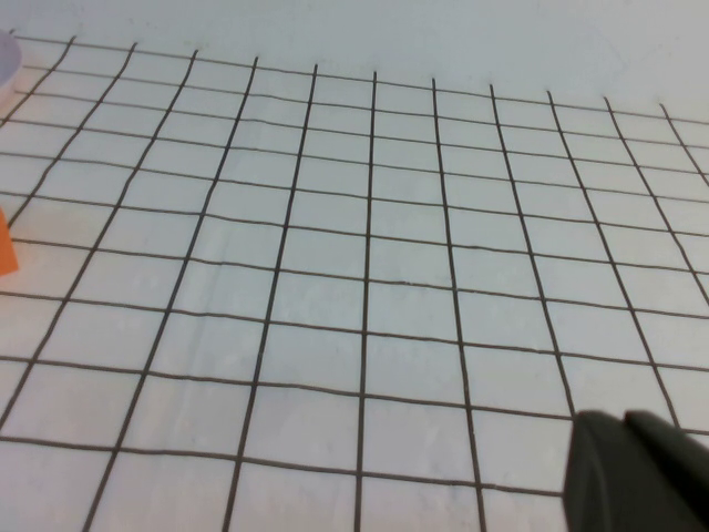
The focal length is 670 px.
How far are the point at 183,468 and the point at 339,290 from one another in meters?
0.117

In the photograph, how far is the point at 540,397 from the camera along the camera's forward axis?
11.78 inches

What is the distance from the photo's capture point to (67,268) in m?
0.319

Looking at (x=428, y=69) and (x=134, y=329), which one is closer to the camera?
(x=134, y=329)

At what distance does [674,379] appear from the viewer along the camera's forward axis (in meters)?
0.317

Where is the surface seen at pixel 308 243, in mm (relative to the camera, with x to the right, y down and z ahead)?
(-20, -16, 354)

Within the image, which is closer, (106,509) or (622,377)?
(106,509)

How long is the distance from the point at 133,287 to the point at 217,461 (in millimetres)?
102

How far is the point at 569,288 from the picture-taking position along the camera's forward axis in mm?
355

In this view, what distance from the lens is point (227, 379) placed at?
28.4 centimetres

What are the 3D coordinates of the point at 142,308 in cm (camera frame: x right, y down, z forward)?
(-9.3, 1.6, 30.6)

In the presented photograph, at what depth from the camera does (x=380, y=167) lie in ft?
1.359

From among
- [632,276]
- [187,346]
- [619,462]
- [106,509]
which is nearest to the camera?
[619,462]

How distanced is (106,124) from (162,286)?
14.6 cm

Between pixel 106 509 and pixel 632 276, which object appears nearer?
pixel 106 509

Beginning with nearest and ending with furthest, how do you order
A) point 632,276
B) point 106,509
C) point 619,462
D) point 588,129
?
point 619,462, point 106,509, point 632,276, point 588,129

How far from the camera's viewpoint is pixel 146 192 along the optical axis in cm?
36.8

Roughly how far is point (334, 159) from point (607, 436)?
33.2 centimetres

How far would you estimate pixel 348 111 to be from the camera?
0.459 meters

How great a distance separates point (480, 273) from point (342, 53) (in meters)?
0.232

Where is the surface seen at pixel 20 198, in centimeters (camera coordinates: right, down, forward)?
(-16.9, -3.9, 35.2)

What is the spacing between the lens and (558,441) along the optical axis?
283 mm

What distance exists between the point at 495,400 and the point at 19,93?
345mm
